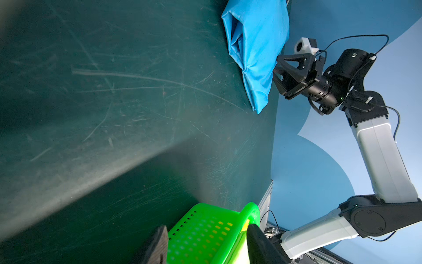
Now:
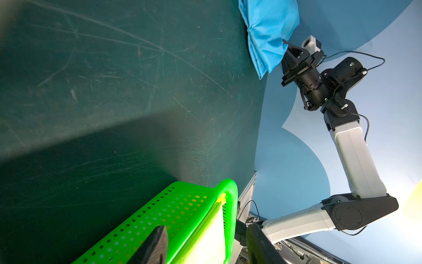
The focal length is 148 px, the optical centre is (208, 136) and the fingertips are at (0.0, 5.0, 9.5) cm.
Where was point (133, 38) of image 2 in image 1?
[159, 81]
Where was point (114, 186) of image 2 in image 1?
[143, 217]
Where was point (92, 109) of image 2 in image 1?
[125, 152]
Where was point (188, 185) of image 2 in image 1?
[209, 208]
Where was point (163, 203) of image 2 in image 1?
[188, 229]
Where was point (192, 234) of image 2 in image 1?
out of view
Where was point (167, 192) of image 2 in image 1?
[190, 217]
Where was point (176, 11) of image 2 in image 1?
[194, 48]
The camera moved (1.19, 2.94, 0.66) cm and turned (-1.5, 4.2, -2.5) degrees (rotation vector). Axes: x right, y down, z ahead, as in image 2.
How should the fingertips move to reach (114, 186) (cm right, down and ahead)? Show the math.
In image 1: (143, 217)
Lens distortion: small, but non-square pixels can throw off triangulation
Depth ≈ 16.9 cm
Right of the camera ≈ -10.8 cm
Down from the camera ≈ 5.4 cm
From the fingertips = (right, down, depth) - fingertips = (-10.8, 5.4, 16.9) - (0.0, 5.0, 9.5) = (-10.8, 0.4, 7.4) cm
Between the fingers? no
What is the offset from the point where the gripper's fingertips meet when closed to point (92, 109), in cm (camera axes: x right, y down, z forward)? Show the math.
In image 1: (125, 152)
Lens distortion: small, but non-square pixels can throw off triangulation
Depth ≈ 13.3 cm
Right of the camera = (x - centre x) * depth / focal length = (92 - 208) * 13.3 / 148 = -10.4 cm
Down from the camera = (y - centre y) * depth / focal length = (109 - 136) * 13.3 / 148 = -2.4 cm
From the fingertips = (right, down, depth) - fingertips = (-10.4, -2.4, 13.3) - (0.0, 5.0, 9.5) = (-10.4, -7.4, 3.8) cm
Between the fingers? no
